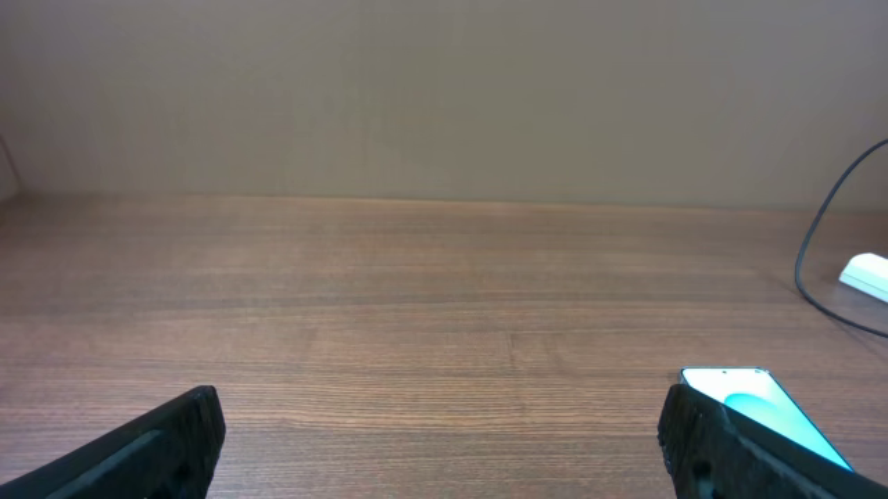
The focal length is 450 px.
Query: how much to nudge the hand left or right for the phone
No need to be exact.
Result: Right: 22cm.
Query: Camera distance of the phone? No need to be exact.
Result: ~33cm.
